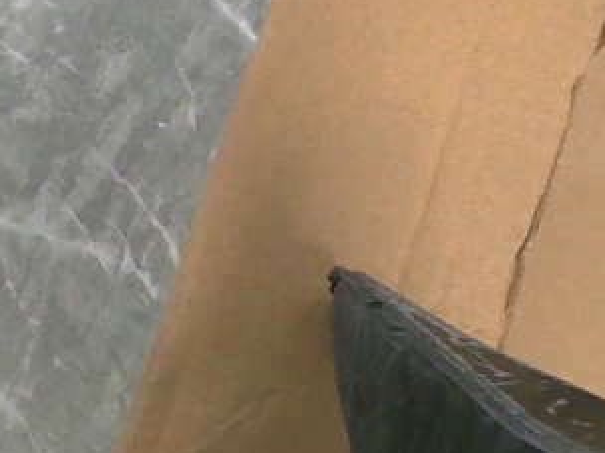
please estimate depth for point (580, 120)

Maybe 36.5cm.

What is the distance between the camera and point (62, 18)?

It's 33.3cm away.

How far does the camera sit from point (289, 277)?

Maybe 15.9cm.

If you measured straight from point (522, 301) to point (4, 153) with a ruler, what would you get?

20.6cm

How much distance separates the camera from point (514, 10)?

I'd estimate 16.9cm.

